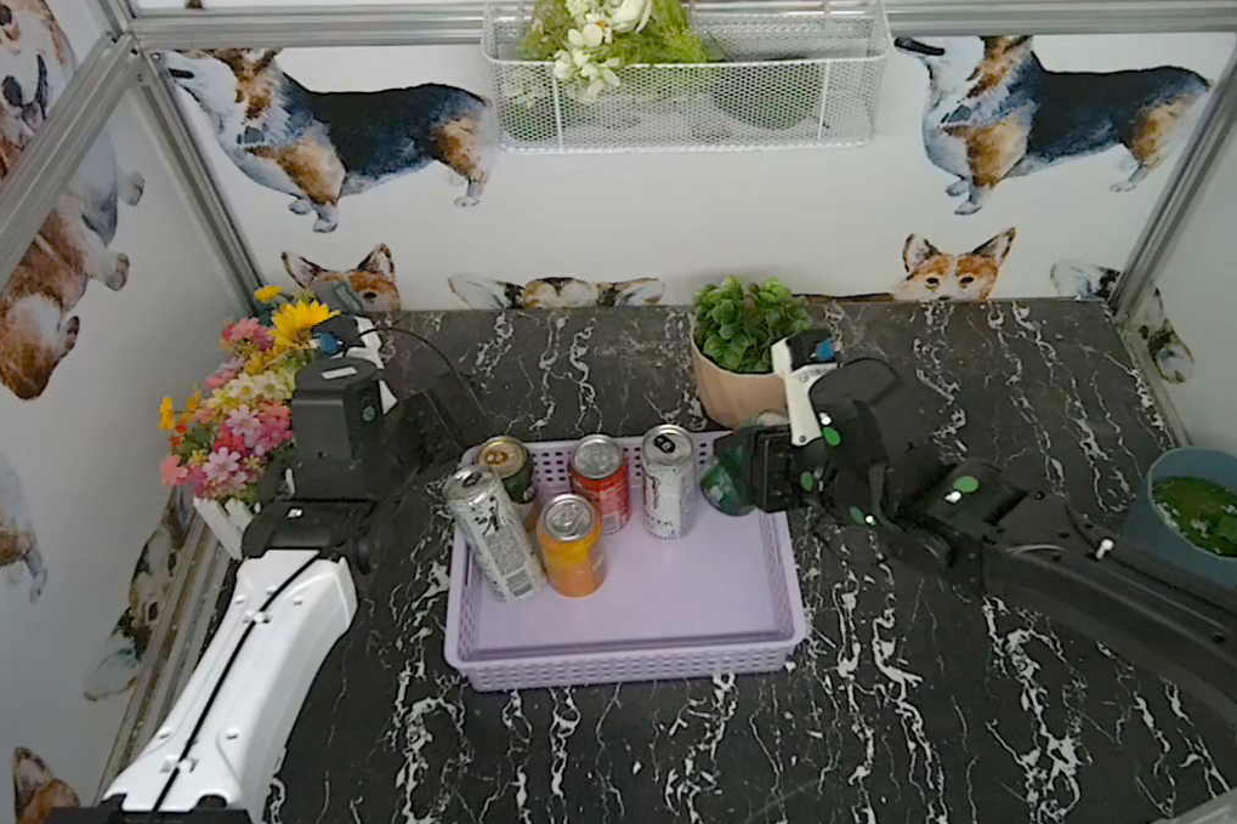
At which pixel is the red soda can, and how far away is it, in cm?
(599, 471), 94.3 cm
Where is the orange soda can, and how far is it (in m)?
(571, 539), 0.895 m
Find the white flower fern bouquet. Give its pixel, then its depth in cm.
(614, 10), 78.9 cm
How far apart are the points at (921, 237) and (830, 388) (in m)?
0.635
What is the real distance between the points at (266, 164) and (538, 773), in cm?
76.3
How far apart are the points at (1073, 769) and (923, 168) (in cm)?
68.5
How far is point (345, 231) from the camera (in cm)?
117.2
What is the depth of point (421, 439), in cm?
75.3
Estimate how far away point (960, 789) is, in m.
0.845
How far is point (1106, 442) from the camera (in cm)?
110.1
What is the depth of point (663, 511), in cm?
96.9
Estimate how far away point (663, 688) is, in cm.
90.5
